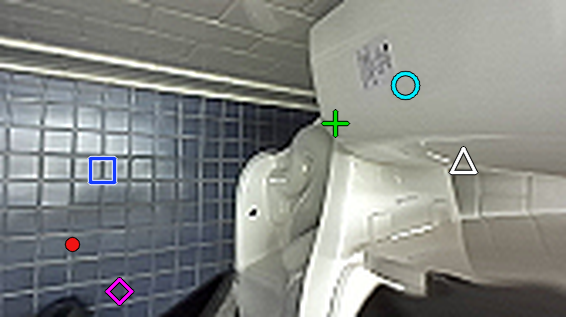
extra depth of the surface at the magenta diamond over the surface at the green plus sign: 28 cm.
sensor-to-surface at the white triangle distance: 29 cm.
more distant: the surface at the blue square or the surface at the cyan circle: The surface at the blue square.
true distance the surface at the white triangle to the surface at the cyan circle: 10 cm.
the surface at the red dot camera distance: 60 cm.
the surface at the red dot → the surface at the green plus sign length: 58 cm.
